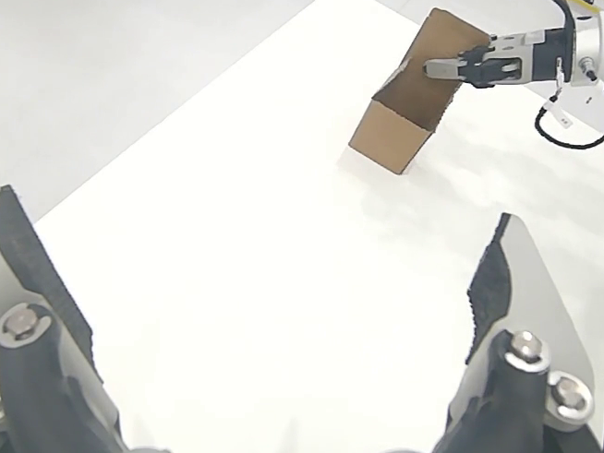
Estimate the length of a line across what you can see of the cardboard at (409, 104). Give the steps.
Physical size ≈ 19.5 cm
Endpoints: (375, 161), (460, 19)
Size in the image = √((460 - 375)² + (161 - 19)²) = 165 px
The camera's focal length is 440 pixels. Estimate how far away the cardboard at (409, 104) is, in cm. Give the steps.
Depth = focal length × physical size / size in the image = 440 × 19.5 / 165 = 52.0 cm
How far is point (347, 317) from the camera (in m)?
0.449
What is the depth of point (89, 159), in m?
1.217
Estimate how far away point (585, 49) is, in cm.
43.8
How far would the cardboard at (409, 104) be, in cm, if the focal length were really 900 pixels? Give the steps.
Depth = focal length × physical size / size in the image = 900 × 19.5 / 165 = 106.4 cm
